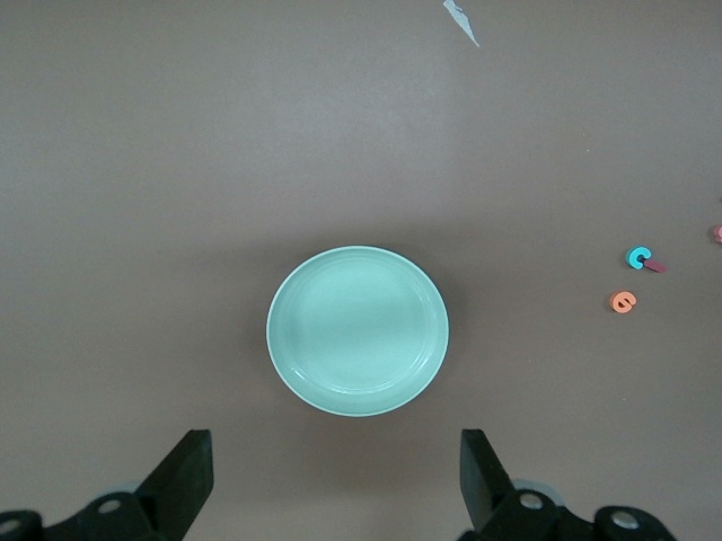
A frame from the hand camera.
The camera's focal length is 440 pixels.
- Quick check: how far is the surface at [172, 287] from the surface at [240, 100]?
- Around 21.3cm, point to point.
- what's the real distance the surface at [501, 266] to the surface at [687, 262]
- I get 21.4cm.
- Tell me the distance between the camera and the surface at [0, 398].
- Roughly 50.3cm.
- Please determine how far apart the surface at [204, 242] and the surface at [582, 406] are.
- approx 48.3cm
